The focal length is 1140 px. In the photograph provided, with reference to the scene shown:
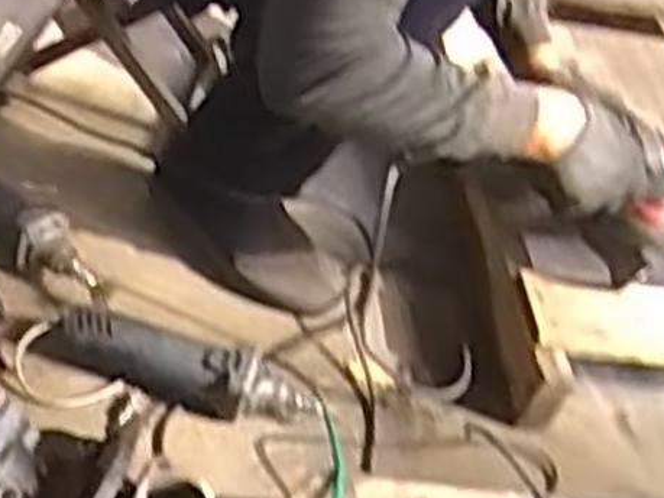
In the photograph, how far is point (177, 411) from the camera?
3.751 ft

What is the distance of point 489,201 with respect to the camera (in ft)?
4.389

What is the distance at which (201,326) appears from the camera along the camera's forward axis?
4.258ft

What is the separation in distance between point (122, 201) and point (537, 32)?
53.6 centimetres

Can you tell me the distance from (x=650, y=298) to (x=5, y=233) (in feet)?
2.419

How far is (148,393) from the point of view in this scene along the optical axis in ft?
3.761

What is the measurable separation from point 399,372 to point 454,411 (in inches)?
2.78

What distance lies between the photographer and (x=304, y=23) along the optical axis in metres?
0.981

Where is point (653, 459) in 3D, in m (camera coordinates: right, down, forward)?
(0.361, 0.240, 1.385)

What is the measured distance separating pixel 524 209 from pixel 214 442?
0.499 m

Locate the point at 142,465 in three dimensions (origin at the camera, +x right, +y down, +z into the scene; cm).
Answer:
(-16.0, 18.1, 94.9)

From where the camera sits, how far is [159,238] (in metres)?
1.341

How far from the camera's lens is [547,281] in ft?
4.348

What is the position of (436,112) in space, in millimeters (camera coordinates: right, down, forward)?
(90, -123, 1035)

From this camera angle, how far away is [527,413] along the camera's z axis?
1279mm

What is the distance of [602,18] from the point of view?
1.884 meters

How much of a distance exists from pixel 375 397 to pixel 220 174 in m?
0.304
